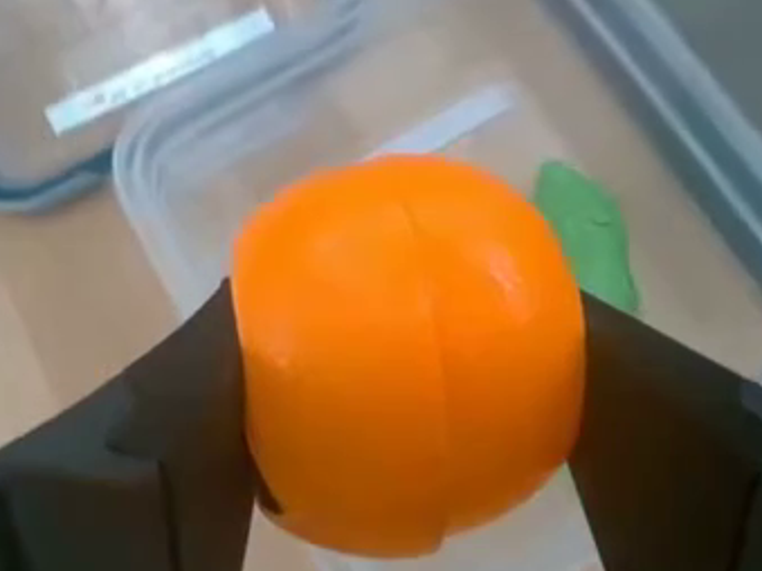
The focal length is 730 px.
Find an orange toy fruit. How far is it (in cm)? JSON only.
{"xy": [403, 286], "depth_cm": 8.3}
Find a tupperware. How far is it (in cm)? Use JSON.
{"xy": [497, 57], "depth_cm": 29.6}
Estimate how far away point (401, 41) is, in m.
0.298
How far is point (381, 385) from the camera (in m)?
0.080
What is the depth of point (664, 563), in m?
0.074
